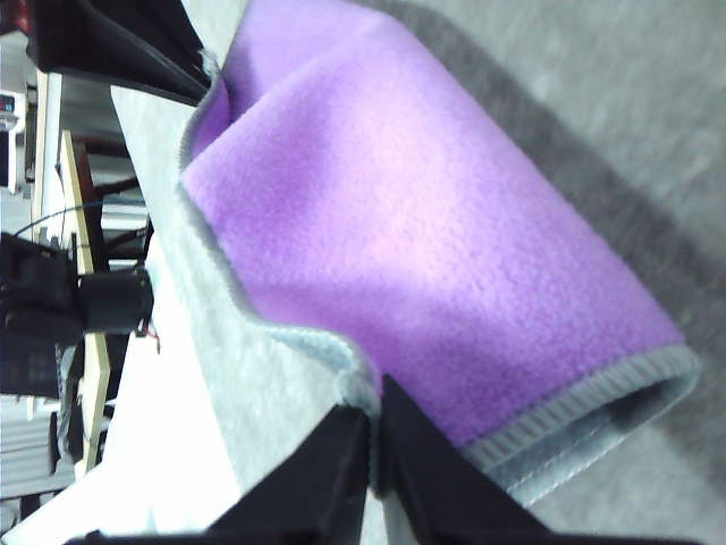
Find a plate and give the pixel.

Not in frame

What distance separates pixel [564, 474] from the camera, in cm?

12.5

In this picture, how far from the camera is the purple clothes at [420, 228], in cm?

14.9

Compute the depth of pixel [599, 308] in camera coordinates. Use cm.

11.7

